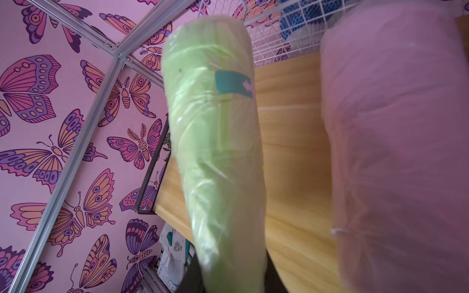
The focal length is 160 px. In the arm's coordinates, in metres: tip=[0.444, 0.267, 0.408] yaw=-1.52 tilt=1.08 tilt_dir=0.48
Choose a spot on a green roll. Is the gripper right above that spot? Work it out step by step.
Green roll: at (207, 63)
Going straight down, the gripper lands at: (267, 236)
Offset right in the image ≈ 0.024 m (measured in the arm's xy plane; from this camera angle, the point appears left of the landing spot)
Offset up in the image ≈ 0.068 m
Image right, in the arm's axes = (cos(yaw), sin(yaw)) = (cos(-1.52), sin(-1.52)) = (0.051, -0.999)
Image up, in the arm's axes = (-sin(yaw), cos(yaw)) = (0.999, 0.051)
Move = offset right · image right + offset up · image up = 0.024 · (0.051, -0.999) + 0.068 · (0.999, 0.051) = (0.069, -0.021) m
New position = tip + move = (0.444, 0.267) + (0.069, -0.021) = (0.513, 0.246) m
Length of the move = √(0.069² + (-0.021)²) = 0.072 m
Lined up (within 0.02 m)? 0.072 ≥ 0.02, so no
